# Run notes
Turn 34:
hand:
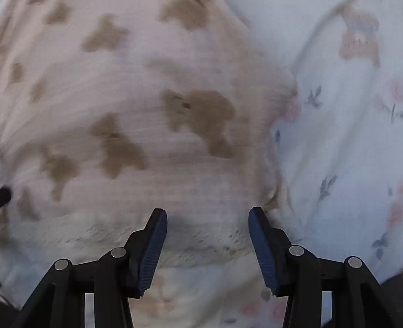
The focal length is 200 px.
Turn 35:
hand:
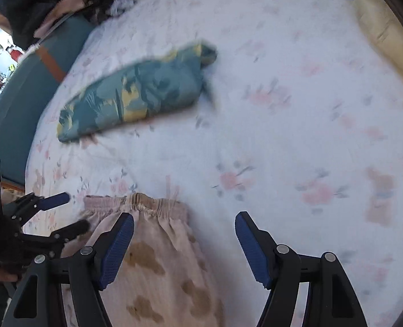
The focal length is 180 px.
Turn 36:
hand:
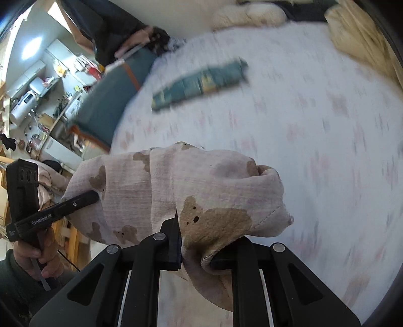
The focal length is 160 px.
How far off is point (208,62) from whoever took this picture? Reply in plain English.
Seen from the camera, point (208,62) lies at a depth of 21.4 inches.
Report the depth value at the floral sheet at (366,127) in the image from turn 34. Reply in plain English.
Along the camera's viewing axis, the floral sheet at (366,127) in the image from turn 34 is 4.4 inches out.
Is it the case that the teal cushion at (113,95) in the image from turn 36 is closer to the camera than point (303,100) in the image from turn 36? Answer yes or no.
no
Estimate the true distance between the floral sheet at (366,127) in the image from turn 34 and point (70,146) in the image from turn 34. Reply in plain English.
Measured in 3D, the distance from the floral sheet at (366,127) in the image from turn 34 to point (70,146) in the image from turn 34 is 8.4 inches.
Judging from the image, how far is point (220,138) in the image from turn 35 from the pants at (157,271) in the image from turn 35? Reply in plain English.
The estimated distance from the pants at (157,271) in the image from turn 35 to point (220,138) in the image from turn 35 is 5.8 inches.
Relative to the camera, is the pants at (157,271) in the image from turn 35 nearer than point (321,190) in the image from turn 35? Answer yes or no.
yes
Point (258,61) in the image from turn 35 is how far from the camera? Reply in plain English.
The camera is separated from point (258,61) in the image from turn 35 by 8.4 inches.
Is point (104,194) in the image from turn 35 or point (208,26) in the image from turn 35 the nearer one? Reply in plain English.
Between point (104,194) in the image from turn 35 and point (208,26) in the image from turn 35, the one closer to the camera is point (104,194) in the image from turn 35.
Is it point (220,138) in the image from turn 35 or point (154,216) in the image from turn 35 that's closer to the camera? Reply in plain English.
For point (220,138) in the image from turn 35 versus point (154,216) in the image from turn 35, closer to the camera is point (154,216) in the image from turn 35.
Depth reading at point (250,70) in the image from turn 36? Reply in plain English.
Seen from the camera, point (250,70) in the image from turn 36 lies at a depth of 14.7 inches.
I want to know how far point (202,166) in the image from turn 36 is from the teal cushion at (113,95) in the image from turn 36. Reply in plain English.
Between point (202,166) in the image from turn 36 and the teal cushion at (113,95) in the image from turn 36, the distance is 25.9 inches.
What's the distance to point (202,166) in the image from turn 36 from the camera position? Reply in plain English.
Seen from the camera, point (202,166) in the image from turn 36 lies at a depth of 4.4 inches.
